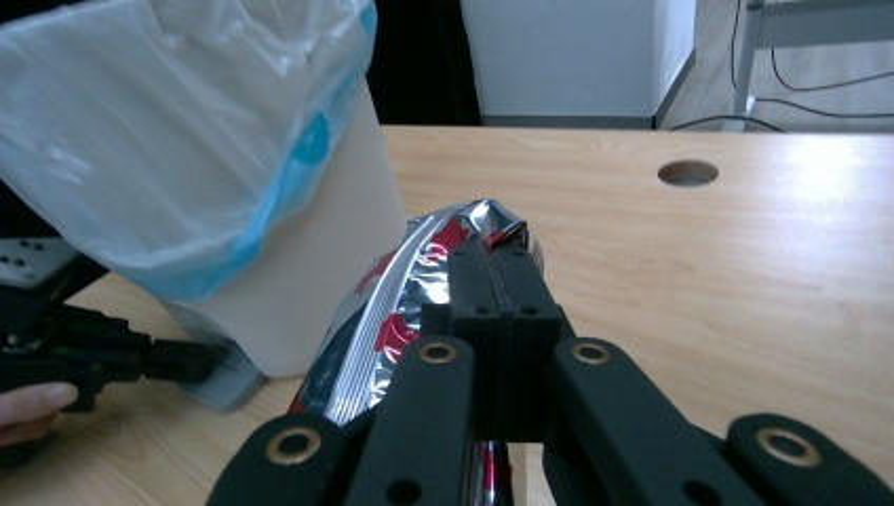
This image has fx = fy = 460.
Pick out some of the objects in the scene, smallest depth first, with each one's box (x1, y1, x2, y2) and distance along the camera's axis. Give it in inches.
- clear plastic bag: [0, 0, 375, 299], 8.5 in
- white trash bin: [164, 89, 407, 377], 11.3 in

